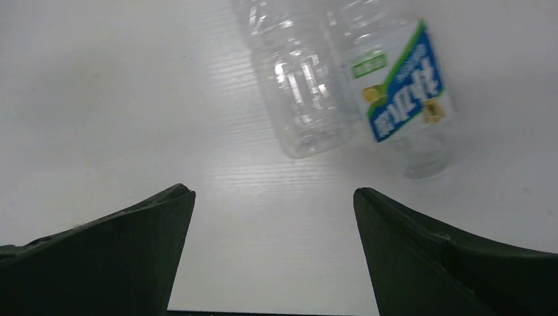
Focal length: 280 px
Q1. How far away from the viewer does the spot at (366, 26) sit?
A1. About 24.8 centimeters.

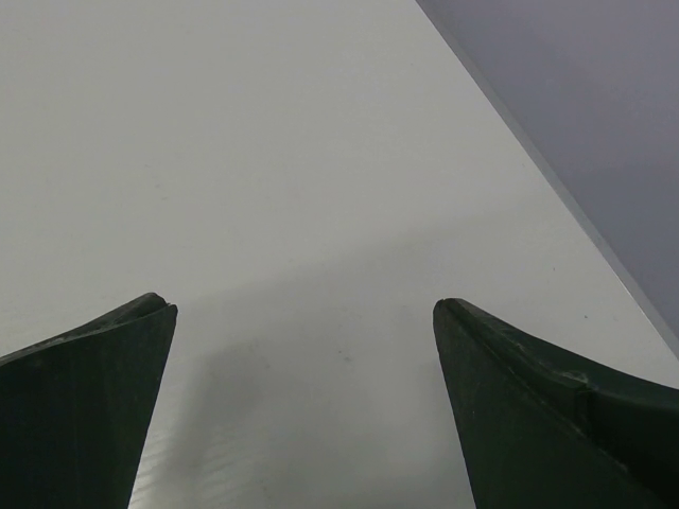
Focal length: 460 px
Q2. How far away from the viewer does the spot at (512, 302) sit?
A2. About 23.3 centimeters.

